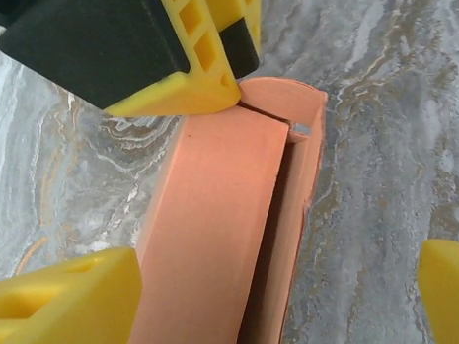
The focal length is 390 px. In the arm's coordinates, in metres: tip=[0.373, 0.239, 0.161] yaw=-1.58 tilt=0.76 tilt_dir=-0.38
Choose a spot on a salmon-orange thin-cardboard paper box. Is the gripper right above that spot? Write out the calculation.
Salmon-orange thin-cardboard paper box: pixel (220, 236)
Spot straight below the gripper: (239, 249)
Offset right in the image ≈ -0.006 m
Offset up in the image ≈ 0.004 m
Image right, in the arm's axes = (cos(yaw), sin(yaw)) = (cos(-1.58), sin(-1.58)) = (-0.009, -1.000)
Image up, in the arm's axes = (-sin(yaw), cos(yaw)) = (1.000, -0.009)
Move = offset right · image right + offset up · image up = -0.006 · (-0.009, -1.000) + 0.004 · (1.000, -0.009) = (0.004, 0.006) m
Target = tip + move = (0.373, 0.239) + (0.004, 0.006) = (0.377, 0.245) m
Length of the move = √(0.004² + 0.006²) = 0.007 m
Lined up (within 0.02 m)? 0.007 < 0.02, so yes
